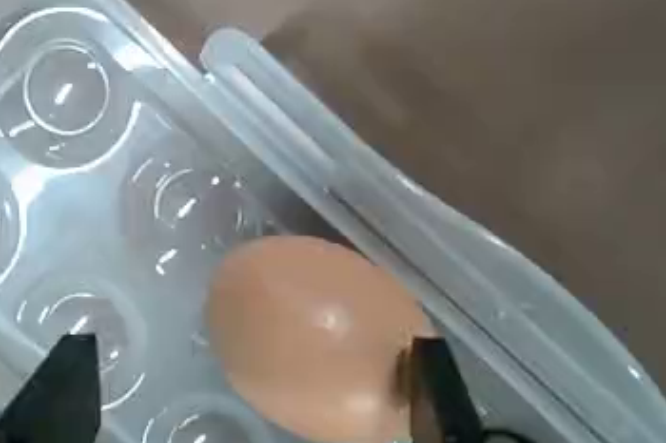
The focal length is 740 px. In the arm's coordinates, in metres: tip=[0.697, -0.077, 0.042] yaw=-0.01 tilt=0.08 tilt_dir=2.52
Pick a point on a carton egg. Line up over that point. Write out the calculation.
Carton egg: at (313, 341)
Where the gripper would land: (262, 349)
Error right in the picture ≈ 0.011 m
Error up in the picture ≈ 0.003 m
Picture right, in the arm's axes = (cos(yaw), sin(yaw)) = (cos(-0.01), sin(-0.01)) = (1.000, -0.010)
Picture up, in the arm's axes = (-sin(yaw), cos(yaw)) = (0.010, 1.000)
Move = error right * picture right + error up * picture up = 0.011 * (1.000, -0.010) + 0.003 * (0.010, 1.000) = (0.011, 0.003) m
Target = tip + move = (0.697, -0.077) + (0.011, 0.003) = (0.708, -0.074) m
Length of the move = sqrt(0.011^2 + 0.003^2) = 0.011 m
Lined up before the move (within 0.02 m)? 0.011 < 0.02, so yes
